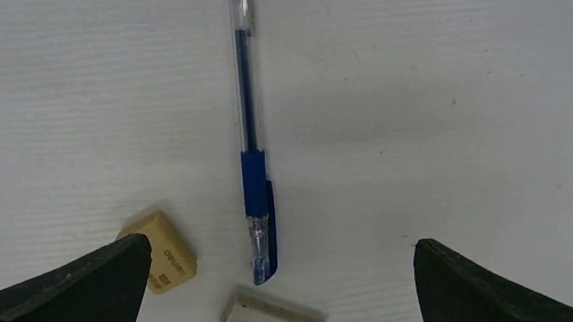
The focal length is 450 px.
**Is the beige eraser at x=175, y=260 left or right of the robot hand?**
Left

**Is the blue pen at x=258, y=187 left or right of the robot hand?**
Left

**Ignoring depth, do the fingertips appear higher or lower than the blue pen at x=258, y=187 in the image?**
Lower

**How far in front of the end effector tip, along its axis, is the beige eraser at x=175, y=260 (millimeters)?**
19 mm

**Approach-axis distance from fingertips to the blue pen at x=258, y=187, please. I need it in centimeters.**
4 cm

